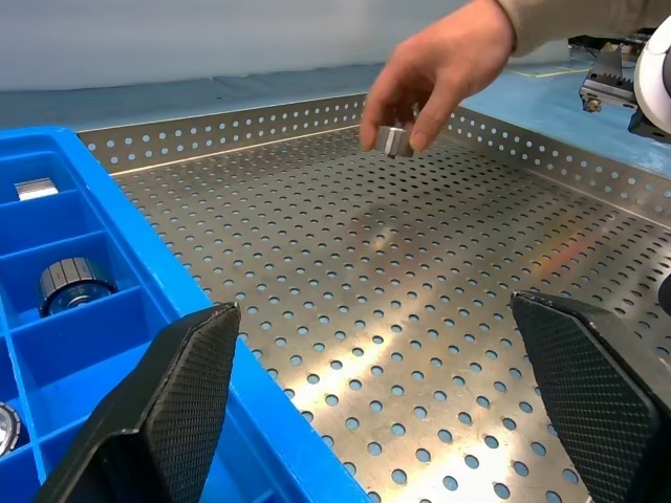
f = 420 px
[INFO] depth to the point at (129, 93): 533 millimetres
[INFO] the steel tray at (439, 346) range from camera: 237 millimetres
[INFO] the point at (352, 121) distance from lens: 512 millimetres
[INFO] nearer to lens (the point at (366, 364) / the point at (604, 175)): the point at (366, 364)
